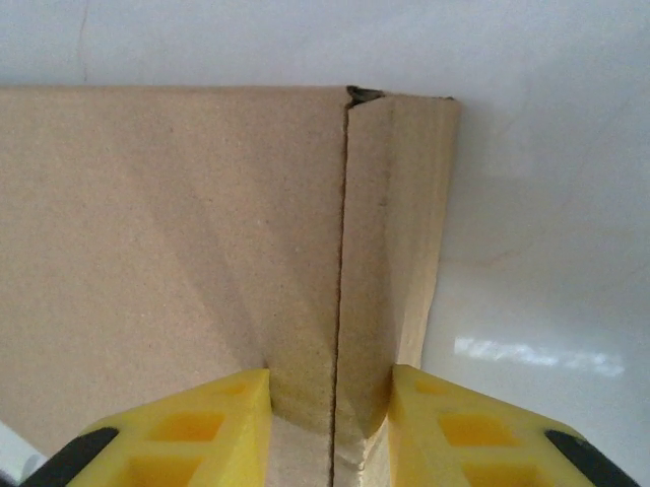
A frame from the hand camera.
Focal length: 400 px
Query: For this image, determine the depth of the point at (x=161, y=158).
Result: 0.095 m
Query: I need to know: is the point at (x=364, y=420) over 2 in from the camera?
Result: Yep
